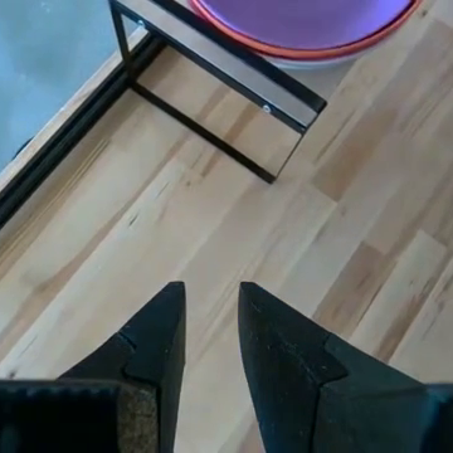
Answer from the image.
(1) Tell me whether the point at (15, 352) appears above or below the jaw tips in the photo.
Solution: below
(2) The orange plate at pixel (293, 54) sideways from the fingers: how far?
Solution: 7.0 cm to the right
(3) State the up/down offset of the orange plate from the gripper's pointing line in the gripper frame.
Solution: 7.4 cm up
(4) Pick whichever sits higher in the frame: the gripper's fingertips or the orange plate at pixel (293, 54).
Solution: the orange plate at pixel (293, 54)
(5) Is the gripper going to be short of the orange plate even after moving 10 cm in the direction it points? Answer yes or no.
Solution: yes
